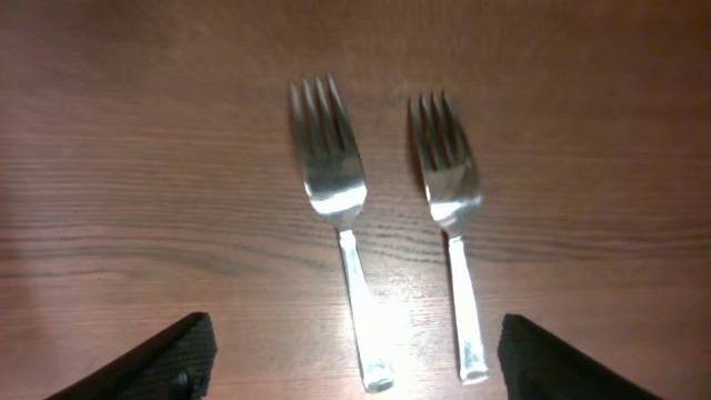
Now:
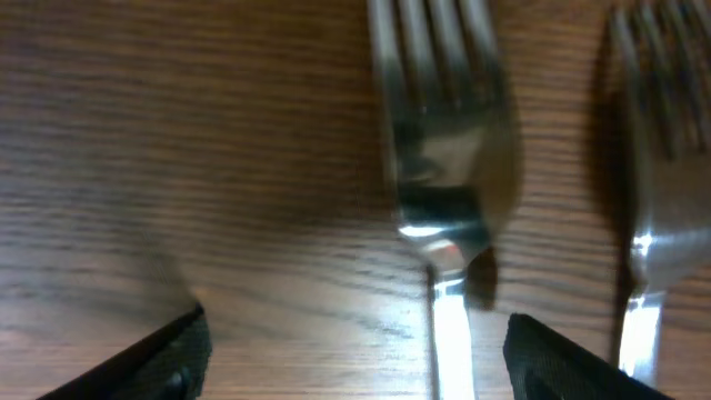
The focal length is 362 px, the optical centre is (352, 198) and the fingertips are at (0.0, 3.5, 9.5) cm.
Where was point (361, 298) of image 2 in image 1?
[303, 247]
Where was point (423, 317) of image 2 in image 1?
[337, 257]
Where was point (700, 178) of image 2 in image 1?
[452, 178]
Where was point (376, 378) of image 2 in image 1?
[317, 295]
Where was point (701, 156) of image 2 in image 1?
[450, 168]
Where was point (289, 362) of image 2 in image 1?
[267, 286]
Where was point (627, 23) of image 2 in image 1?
[417, 108]
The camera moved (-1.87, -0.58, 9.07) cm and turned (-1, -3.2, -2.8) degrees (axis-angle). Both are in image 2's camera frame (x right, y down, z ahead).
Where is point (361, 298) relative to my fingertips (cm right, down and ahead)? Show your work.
Match in image 1: (303, 247)
Lens distortion: small
With the camera's turn undone = (303, 247) rotated by (1, 3.2, 2.8) degrees = (321, 238)
Shift in y = 238 - 298 = -60 px
Pixels from centre = 238 - 198 = 40 px
Depth = (focal length * move down - pixels from centre * move ahead) / shift = (362 * (-0.58) - 40 * 9.07) / (-60) = (-209.96 - 362.8) / (-60) = -572.76 / (-60) = 9.5 cm
Right of the camera = (x - centre x) * depth / focal length = (361 - 352) * 9.5 / 362 = 0.2 cm
Down from the camera = (y - centre y) * depth / focal length = (298 - 198) * 9.5 / 362 = 2.6 cm
Offset = (right, down, depth) - fingertips = (0.2, 2.6, 9.5) - (0.0, 3.5, 9.5) = (0.2, -0.9, 0.0) cm
Between the fingers? yes
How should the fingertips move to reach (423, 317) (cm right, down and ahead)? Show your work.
Match in image 1: (337, 257)
Lens distortion: small
With the camera's turn undone = (337, 257) rotated by (1, 3.2, 2.8) degrees = (355, 250)
Shift in x = 355 - 423 = -68 px
Pixels from centre = 355 - 352 = 3 px
Depth = (focal length * move right - pixels from centre * move ahead) / shift = (362 * (-1.87) - 3 * 9.07) / (-68) = (-676.94 - 27.21) / (-68) = -704.15 / (-68) = 10.4 cm
Right of the camera = (x - centre x) * depth / focal length = (423 - 352) * 10.4 / 362 = 2.0 cm
Down from the camera = (y - centre y) * depth / focal length = (317 - 198) * 10.4 / 362 = 3.4 cm
Offset = (right, down, depth) - fingertips = (2.0, 3.4, 10.4) - (0.0, 3.5, 9.5) = (2.0, -0.1, 0.9) cm
Between the fingers? maybe
